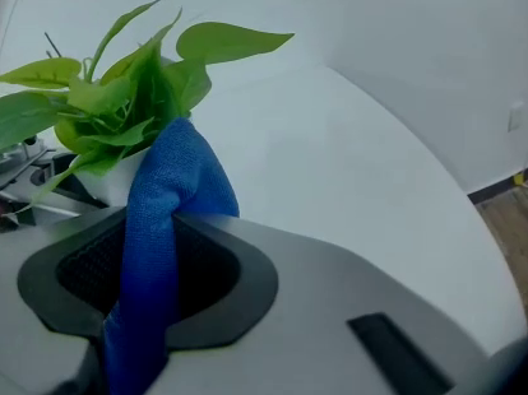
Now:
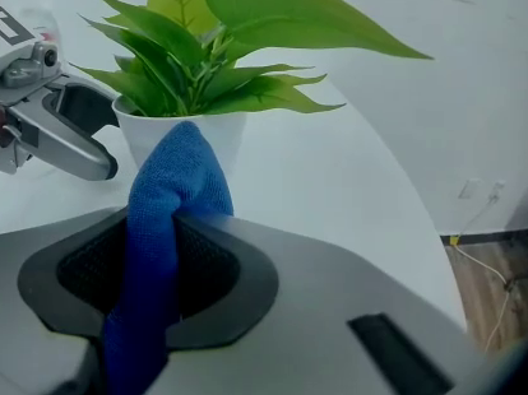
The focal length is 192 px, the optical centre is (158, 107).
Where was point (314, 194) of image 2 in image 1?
[328, 200]
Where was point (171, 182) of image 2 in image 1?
on the gripper
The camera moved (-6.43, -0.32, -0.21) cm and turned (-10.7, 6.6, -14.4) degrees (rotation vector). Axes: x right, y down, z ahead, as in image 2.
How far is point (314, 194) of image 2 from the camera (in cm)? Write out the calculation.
Same point in image 1: (328, 200)
Lens distortion: too large to triangulate
Depth ≈ 19.9 cm
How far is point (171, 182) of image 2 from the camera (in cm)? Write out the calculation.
Same point in image 1: it moves with the camera, so can't triangulate
Depth ≈ 9.3 cm
